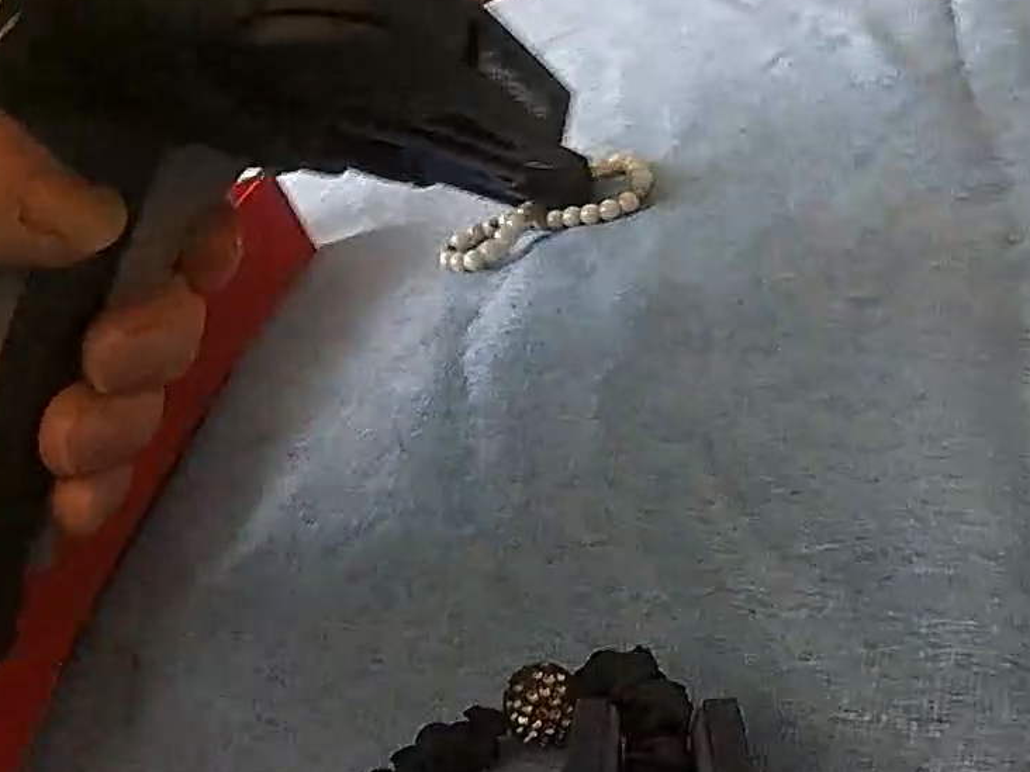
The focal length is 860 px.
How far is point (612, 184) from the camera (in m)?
0.240
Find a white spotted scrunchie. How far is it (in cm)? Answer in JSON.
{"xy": [624, 179], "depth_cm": 24.1}
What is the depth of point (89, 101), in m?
0.105
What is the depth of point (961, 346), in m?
0.161
